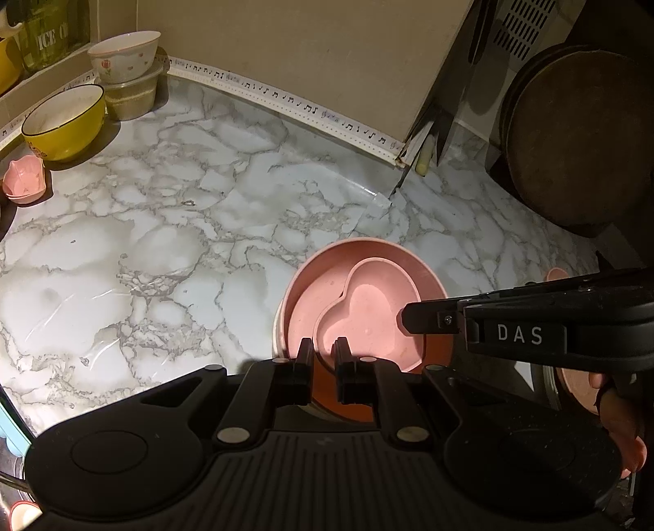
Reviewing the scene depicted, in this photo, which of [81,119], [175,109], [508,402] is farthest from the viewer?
[175,109]

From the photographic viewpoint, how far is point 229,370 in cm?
22.2

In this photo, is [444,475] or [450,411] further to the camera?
[450,411]

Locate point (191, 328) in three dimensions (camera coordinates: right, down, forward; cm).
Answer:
(-10.8, 4.6, 23.1)

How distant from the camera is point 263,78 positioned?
328 millimetres

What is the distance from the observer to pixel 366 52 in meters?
0.255

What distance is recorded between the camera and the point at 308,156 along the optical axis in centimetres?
37.2

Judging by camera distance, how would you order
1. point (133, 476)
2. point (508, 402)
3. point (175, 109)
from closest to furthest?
1. point (133, 476)
2. point (508, 402)
3. point (175, 109)

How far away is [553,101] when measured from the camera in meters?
0.301

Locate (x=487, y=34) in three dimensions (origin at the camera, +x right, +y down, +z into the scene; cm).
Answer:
(22.1, -31.9, 27.2)

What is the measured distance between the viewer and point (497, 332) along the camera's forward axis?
97mm

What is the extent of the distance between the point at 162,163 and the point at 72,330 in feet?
0.726

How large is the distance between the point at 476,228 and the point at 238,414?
0.413 m

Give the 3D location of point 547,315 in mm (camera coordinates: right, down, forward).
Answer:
(71, 14, 77)

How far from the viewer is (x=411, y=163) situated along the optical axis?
335mm

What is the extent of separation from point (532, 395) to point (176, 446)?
0.363m

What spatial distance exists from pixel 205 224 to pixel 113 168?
16.6cm

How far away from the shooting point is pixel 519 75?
32.6 centimetres

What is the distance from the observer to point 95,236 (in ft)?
0.811

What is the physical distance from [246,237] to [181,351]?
0.412 ft

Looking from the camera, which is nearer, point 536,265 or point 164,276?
point 164,276

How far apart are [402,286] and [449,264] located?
7.07 inches
